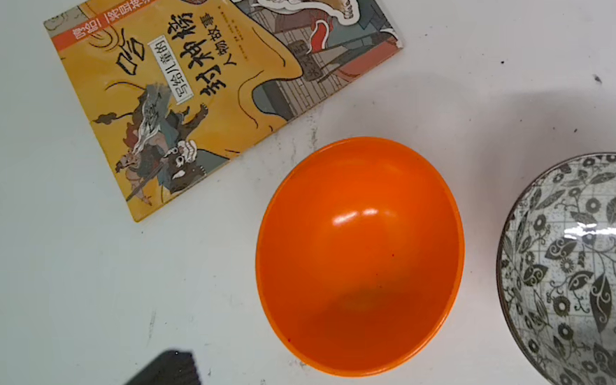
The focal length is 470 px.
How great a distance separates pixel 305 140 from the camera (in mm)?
362

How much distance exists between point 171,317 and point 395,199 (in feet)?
0.57

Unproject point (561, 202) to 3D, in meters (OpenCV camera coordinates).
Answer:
(0.150, 0.007, 0.258)

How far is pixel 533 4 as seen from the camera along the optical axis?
321mm

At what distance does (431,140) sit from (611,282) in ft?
0.47

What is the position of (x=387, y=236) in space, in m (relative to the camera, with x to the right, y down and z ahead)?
(0.052, 0.025, 0.302)

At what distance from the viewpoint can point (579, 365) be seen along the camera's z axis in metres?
0.24

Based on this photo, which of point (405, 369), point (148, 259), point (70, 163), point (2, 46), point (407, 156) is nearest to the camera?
point (407, 156)

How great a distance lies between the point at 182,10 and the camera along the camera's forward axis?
1.306ft

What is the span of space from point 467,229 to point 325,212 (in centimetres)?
9.7

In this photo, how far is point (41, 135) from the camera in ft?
1.42

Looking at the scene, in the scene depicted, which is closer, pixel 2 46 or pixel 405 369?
pixel 405 369

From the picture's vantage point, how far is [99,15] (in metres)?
0.41

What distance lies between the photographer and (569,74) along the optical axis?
1.000ft

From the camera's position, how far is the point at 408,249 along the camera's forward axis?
0.962ft

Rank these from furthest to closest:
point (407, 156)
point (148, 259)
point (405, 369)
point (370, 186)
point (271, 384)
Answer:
point (148, 259), point (271, 384), point (405, 369), point (370, 186), point (407, 156)

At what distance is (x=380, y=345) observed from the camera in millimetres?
261

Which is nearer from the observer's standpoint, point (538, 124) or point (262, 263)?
point (262, 263)

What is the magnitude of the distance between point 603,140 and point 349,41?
20.1 centimetres

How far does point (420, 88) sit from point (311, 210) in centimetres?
12.3

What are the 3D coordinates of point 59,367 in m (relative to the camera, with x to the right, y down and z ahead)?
(-0.155, 0.102, 0.388)

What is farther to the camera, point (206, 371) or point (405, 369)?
point (206, 371)

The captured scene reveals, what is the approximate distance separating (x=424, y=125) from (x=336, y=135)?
6.6 cm
